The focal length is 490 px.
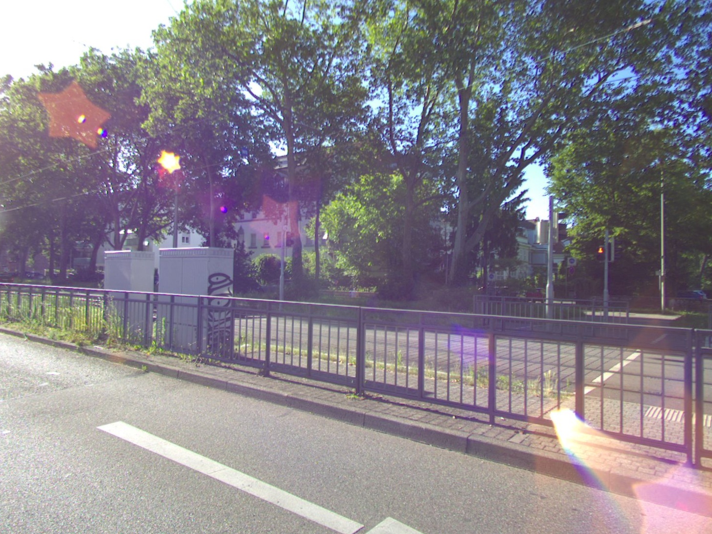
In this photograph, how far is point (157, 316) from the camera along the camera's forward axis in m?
8.02

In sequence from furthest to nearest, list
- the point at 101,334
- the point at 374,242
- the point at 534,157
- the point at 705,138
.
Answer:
the point at 374,242 > the point at 534,157 > the point at 705,138 > the point at 101,334

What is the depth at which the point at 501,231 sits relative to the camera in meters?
50.6

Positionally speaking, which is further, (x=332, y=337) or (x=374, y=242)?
(x=374, y=242)

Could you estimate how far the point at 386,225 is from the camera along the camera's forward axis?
140 ft

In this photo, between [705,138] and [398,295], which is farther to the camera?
[398,295]

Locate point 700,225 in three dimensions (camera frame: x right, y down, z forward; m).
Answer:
(28.14, -3.36, 43.01)

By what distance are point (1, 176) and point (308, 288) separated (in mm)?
27040

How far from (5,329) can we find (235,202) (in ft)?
90.6

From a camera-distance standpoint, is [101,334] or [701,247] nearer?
[101,334]

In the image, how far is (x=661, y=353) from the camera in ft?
33.5

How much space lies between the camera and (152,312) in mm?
7640

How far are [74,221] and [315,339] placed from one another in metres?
46.3

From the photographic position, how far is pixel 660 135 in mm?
19645

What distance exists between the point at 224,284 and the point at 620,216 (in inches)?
1537

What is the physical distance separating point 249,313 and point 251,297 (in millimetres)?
222

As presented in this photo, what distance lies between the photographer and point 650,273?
3844 centimetres

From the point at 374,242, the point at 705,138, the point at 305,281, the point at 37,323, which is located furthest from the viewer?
the point at 374,242

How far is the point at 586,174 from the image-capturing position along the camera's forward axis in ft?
129

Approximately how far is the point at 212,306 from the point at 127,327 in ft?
8.61

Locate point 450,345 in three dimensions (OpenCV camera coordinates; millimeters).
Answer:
(1911, 1567, 10285)

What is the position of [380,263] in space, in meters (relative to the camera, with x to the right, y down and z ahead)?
(2.17, -0.29, 44.34)

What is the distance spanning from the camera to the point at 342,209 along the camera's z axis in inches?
1816
